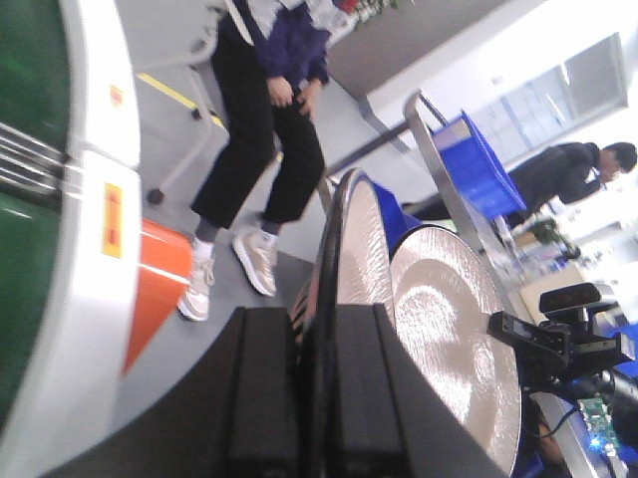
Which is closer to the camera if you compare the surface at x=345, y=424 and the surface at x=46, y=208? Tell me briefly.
the surface at x=345, y=424
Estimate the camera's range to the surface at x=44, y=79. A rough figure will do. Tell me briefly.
Looks like 0.57 meters.
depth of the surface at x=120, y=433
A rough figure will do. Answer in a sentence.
The depth is 0.07 meters.
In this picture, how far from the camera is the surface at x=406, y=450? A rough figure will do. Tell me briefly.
Roughly 0.07 meters.
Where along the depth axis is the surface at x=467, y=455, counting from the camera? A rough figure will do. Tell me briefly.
About 0.07 meters.
